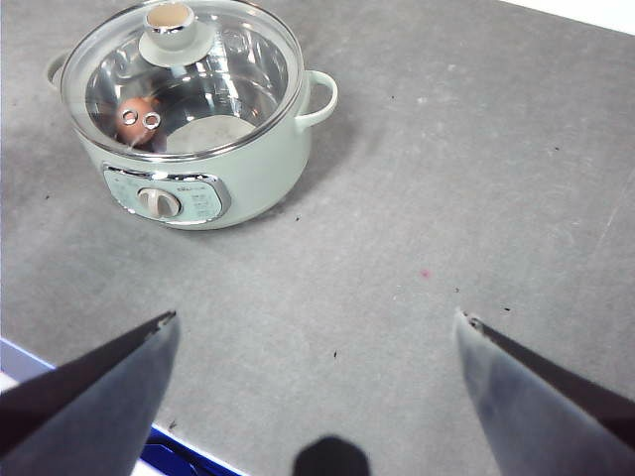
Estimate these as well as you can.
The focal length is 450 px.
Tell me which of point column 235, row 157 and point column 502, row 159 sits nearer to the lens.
Point column 235, row 157.
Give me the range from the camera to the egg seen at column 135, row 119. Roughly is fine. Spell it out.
Four hundred ninety-five millimetres.
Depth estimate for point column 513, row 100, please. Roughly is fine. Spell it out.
Six hundred fifteen millimetres.
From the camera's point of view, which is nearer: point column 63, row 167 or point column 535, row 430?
Point column 535, row 430.
